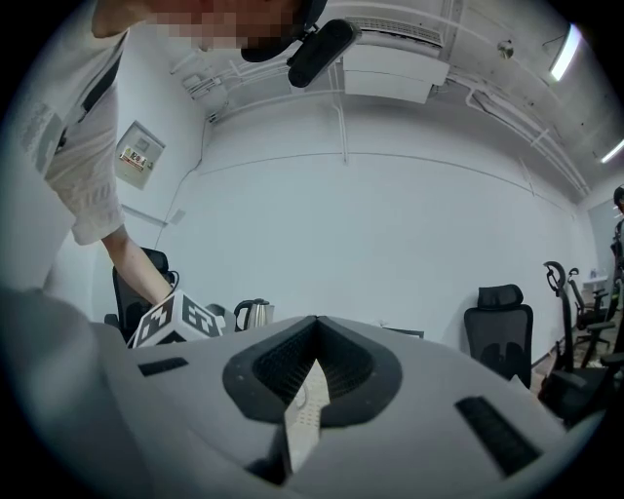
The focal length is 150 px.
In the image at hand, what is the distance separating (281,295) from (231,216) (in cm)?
82.2

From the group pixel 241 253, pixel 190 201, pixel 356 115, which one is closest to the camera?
pixel 241 253

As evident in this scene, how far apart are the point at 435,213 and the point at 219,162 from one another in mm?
2217

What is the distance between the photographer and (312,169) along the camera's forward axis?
116.1 centimetres

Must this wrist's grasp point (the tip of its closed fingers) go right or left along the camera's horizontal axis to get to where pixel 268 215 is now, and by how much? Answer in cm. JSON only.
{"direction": "left", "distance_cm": 34.8}

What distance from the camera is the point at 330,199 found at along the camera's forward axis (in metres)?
1.073

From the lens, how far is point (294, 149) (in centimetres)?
124.8

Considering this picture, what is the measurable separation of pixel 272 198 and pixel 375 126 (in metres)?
1.266

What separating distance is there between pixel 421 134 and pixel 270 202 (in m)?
1.644

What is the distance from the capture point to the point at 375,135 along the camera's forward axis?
1.144 meters

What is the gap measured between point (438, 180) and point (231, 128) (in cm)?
252.5

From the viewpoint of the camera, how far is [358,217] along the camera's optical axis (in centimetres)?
100.5

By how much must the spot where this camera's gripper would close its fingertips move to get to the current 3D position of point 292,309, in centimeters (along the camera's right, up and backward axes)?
(-13.0, -37.6, -83.6)

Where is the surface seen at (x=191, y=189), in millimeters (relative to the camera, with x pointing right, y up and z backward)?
(-1481, 688, -1425)

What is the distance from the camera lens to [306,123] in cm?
131.9

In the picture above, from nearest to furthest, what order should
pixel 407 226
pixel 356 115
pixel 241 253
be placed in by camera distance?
pixel 407 226 < pixel 241 253 < pixel 356 115

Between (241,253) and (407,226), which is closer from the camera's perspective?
(407,226)

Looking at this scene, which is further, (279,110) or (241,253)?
(279,110)

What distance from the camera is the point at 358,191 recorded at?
1048 millimetres

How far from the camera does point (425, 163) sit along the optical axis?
3.299 ft

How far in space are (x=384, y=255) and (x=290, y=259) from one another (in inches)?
25.44

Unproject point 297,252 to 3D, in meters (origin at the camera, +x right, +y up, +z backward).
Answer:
(-0.108, -0.049, -1.023)

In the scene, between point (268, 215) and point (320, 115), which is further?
point (320, 115)

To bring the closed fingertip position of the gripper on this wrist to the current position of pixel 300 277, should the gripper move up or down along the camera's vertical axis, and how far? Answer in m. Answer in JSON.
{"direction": "down", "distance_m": 0.160}

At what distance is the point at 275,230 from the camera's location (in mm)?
1093

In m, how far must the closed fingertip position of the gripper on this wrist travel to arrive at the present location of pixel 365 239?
0.936

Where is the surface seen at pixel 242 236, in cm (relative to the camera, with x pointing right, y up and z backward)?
(-58.2, 7.9, -113.6)
